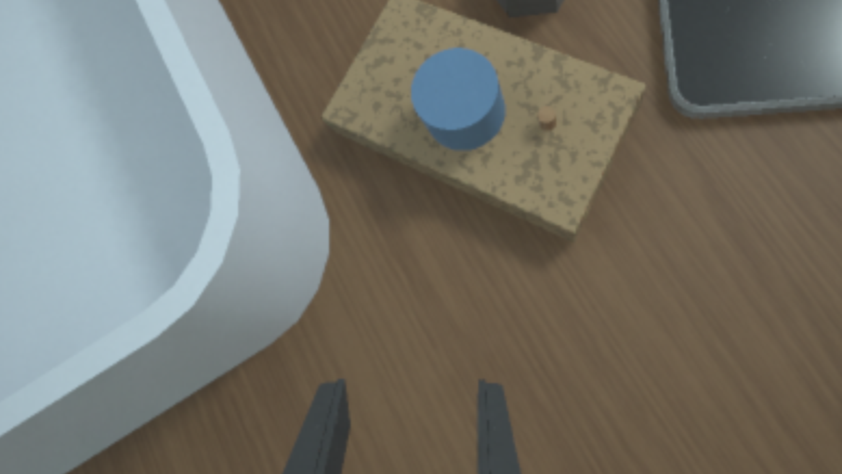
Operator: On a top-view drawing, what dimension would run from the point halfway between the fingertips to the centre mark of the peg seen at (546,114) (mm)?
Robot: 90
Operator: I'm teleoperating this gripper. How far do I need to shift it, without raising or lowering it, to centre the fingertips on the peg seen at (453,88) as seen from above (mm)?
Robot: 92
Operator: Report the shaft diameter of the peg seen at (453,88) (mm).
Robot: 28
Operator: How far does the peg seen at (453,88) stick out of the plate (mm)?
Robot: 20
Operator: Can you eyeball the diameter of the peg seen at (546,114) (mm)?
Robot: 6
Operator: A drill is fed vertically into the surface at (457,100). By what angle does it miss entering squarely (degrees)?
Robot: 0
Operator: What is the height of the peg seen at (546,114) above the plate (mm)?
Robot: 8
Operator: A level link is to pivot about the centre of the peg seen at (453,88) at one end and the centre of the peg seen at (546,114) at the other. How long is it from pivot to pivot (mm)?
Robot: 29
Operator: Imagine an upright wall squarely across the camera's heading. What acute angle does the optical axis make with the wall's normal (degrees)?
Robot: 72
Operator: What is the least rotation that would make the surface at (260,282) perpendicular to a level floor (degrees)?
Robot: 0
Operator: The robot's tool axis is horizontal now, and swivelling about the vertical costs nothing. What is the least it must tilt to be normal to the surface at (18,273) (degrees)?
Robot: 90
